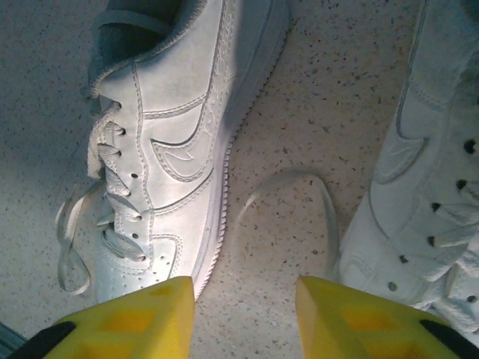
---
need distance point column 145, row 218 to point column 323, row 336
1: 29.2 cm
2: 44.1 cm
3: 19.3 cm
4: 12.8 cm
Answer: 4
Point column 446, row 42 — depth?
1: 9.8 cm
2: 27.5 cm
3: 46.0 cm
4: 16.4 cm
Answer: 1
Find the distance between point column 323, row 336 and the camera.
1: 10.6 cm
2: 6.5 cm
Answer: 2
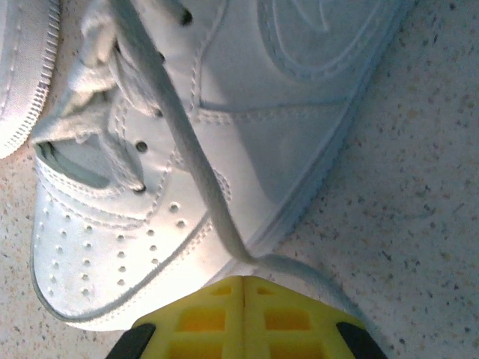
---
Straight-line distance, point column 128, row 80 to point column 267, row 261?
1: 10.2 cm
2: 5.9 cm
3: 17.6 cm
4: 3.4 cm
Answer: 1
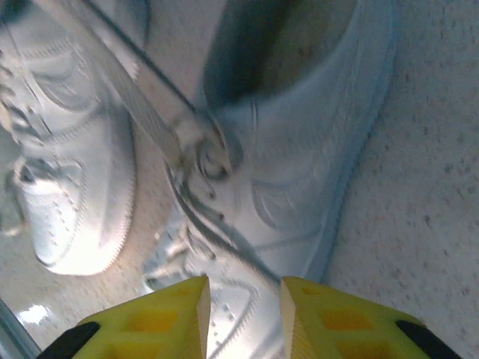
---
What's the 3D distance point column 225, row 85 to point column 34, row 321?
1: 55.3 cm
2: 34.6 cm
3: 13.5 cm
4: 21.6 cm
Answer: 2
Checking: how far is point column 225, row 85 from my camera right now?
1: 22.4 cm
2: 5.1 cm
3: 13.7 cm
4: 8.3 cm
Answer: 3
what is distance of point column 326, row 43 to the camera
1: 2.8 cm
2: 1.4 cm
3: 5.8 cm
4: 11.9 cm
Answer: 4
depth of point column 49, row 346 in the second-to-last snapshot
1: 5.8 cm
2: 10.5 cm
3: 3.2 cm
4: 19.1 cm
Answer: 4
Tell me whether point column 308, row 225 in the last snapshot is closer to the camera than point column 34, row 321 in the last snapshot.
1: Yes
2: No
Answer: 1
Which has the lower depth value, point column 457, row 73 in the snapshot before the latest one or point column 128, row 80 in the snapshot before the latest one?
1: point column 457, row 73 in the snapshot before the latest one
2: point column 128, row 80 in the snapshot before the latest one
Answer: 2
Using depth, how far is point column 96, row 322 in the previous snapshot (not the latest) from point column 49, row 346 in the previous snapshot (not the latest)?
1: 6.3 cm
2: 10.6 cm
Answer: 2
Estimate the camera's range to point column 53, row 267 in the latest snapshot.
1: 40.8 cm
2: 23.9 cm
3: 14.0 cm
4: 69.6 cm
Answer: 2
